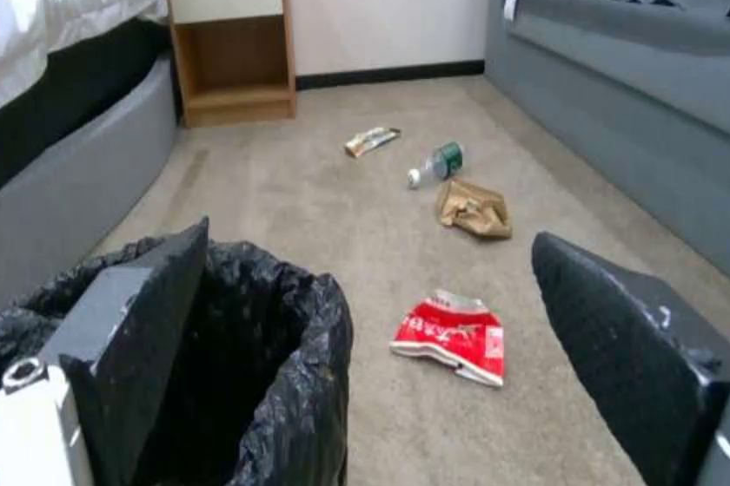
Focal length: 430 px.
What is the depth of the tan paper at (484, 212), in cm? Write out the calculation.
Real size ≈ 15.7 cm
Endpoints: (438, 197), (510, 221)
Size in pixels = √((510 − 438)² + (221 − 197)²) = 76 px
Distance = focal length × real size / size in pixels = 430 × 15.7 / 76 = 88.8 cm
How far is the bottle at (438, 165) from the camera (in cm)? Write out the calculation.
Real size ≈ 15.8 cm
Endpoints: (408, 184), (462, 152)
Size in pixels = √((462 − 408)² + (184 − 152)²) = 63 px
Distance = focal length × real size / size in pixels = 430 × 15.8 / 63 = 107.8 cm
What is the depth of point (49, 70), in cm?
85.8
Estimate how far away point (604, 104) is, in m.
1.03
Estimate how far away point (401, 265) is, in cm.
83.6
